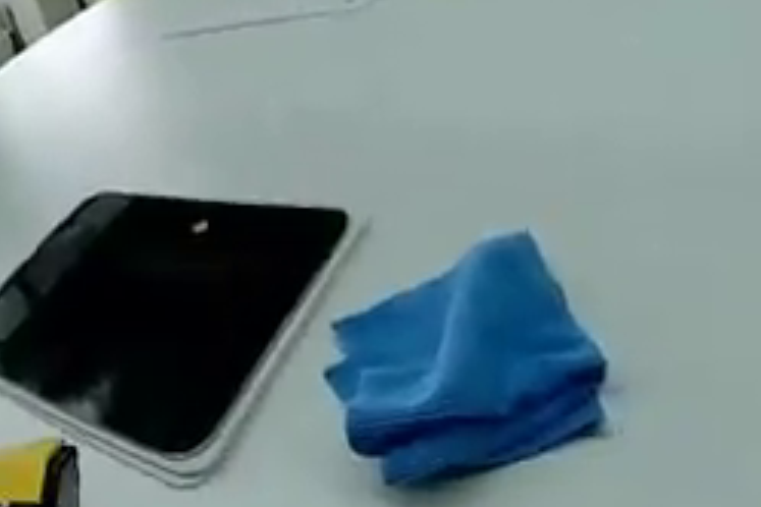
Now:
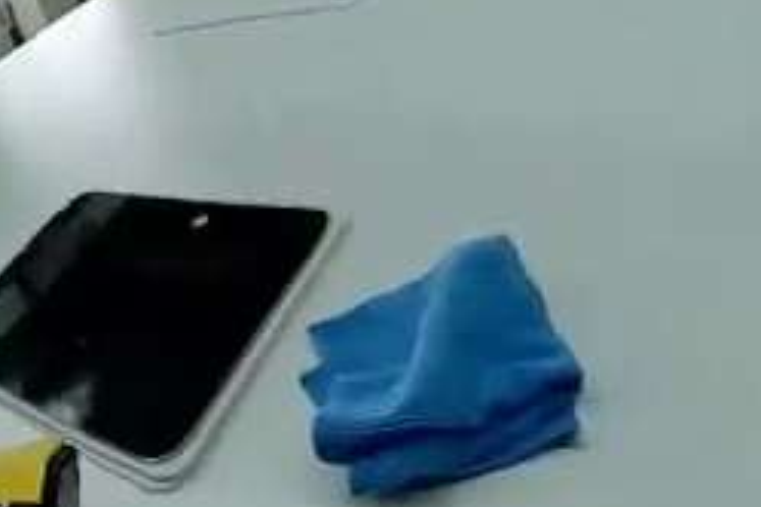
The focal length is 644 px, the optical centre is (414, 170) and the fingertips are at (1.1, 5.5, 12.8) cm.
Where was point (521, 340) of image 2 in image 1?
[545, 334]
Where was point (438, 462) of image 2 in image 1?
[467, 451]
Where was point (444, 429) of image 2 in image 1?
[474, 418]
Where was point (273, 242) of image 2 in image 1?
[284, 245]
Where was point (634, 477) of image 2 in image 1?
[650, 471]
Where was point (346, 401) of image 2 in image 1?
[375, 394]
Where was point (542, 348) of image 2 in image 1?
[565, 341]
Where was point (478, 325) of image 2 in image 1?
[503, 319]
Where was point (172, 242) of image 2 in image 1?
[173, 246]
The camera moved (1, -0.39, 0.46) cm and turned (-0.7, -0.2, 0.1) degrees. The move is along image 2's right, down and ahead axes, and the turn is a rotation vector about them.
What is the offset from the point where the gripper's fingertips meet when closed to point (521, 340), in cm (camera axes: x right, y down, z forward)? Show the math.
In image 1: (545, 334)
Lens distortion: too large to triangulate
Estimated depth ≈ 22.2 cm
Right of the camera ≈ 3.8 cm
Down from the camera ≈ 6.1 cm
From the fingertips = (right, down, depth) − fingertips = (3.8, 6.1, 22.2) − (1.1, 5.5, 12.8) = (2.7, 0.6, 9.4) cm
Would the fingertips close on that exact spot? no
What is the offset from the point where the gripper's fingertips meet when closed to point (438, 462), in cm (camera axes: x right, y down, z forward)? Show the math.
In image 1: (467, 451)
Lens distortion: too large to triangulate
Estimated depth ≈ 18.6 cm
Right of the camera ≈ 0.8 cm
Down from the camera ≈ 9.1 cm
From the fingertips = (right, down, depth) − fingertips = (0.8, 9.1, 18.6) − (1.1, 5.5, 12.8) = (-0.3, 3.6, 5.8) cm
Would the fingertips close on that exact spot? no
